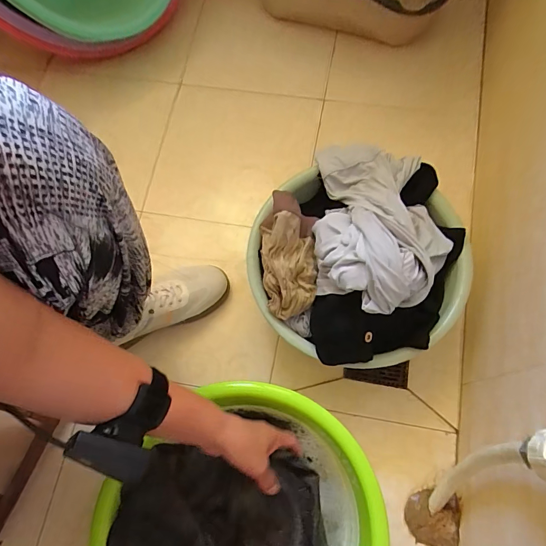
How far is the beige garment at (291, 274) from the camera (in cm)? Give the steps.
Endpoints: (284, 210), (292, 320)
Actual size ≈ 14.7 cm
Apparent size = √((292 - 284)² + (320 - 210)²) = 110 px
Focal length ≈ 360 px
Depth = focal length × actual size / apparent size = 360 × 14.7 / 110 = 48.1 cm
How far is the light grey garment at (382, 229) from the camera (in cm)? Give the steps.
Endpoints: (373, 146), (374, 314)
Actual size ≈ 21.9 cm
Apparent size = √((374 - 373)² + (314 - 146)²) = 168 px
Depth = focal length × actual size / apparent size = 360 × 21.9 / 168 = 46.9 cm
